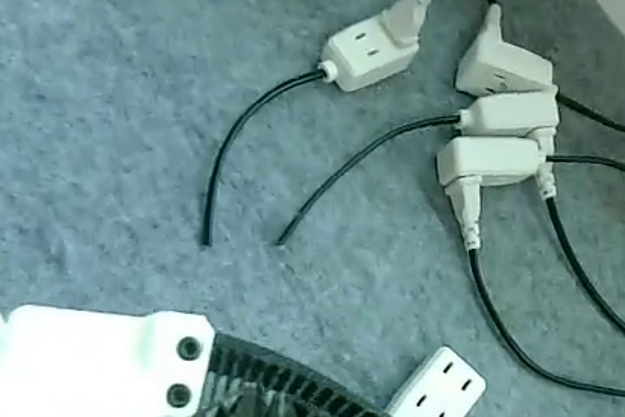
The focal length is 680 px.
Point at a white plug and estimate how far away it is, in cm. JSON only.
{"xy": [375, 49], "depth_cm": 37.2}
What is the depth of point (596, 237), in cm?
39.9
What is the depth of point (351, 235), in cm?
35.6
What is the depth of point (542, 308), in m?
0.375
